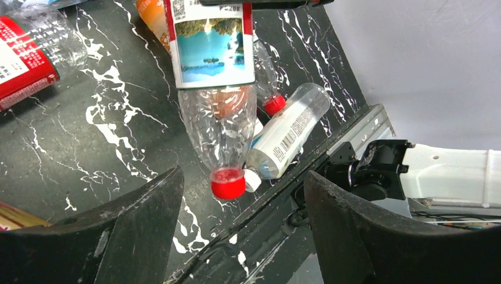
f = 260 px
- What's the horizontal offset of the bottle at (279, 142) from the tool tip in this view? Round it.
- Right 5 cm
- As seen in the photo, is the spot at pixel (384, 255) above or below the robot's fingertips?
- Below
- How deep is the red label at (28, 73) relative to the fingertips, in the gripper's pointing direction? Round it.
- 10 cm
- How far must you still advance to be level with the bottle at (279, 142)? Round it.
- 15 cm
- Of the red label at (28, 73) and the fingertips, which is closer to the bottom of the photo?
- The fingertips
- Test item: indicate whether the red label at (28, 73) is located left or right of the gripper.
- Left
